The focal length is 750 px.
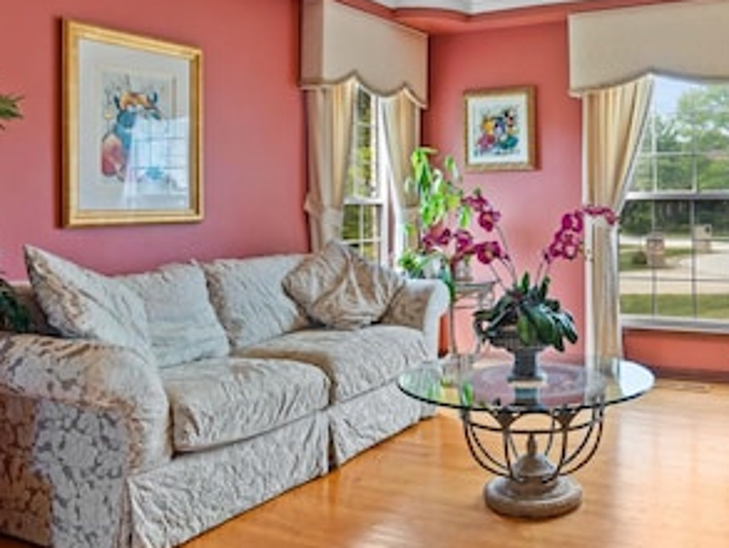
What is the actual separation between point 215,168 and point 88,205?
2.73ft

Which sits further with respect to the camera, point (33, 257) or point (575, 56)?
point (575, 56)

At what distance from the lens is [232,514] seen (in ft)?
10.5

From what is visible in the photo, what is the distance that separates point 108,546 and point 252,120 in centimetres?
262

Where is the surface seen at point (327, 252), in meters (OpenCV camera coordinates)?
(-0.19, -0.14, 4.62)

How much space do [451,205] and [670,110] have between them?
1.71 metres

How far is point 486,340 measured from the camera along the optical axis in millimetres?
3075

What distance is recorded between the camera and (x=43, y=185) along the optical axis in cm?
369

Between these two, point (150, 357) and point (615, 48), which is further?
point (615, 48)

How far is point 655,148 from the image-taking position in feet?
16.3

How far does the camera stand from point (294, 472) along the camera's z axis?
348 cm

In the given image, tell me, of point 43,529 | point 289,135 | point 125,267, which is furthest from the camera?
point 289,135

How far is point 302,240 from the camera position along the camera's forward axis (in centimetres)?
509

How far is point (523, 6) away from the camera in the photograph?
5054 mm

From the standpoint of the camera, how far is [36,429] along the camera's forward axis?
3030mm

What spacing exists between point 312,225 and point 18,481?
96.6 inches

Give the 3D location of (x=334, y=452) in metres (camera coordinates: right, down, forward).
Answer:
(-0.11, 0.83, 3.69)

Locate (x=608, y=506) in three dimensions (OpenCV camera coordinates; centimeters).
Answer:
(101, 96, 302)

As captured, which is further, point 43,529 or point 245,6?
point 245,6

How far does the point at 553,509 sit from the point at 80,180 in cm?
263

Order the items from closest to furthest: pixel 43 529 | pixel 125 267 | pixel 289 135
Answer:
pixel 43 529, pixel 125 267, pixel 289 135

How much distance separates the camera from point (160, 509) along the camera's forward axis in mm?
2922

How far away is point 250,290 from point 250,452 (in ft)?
3.88
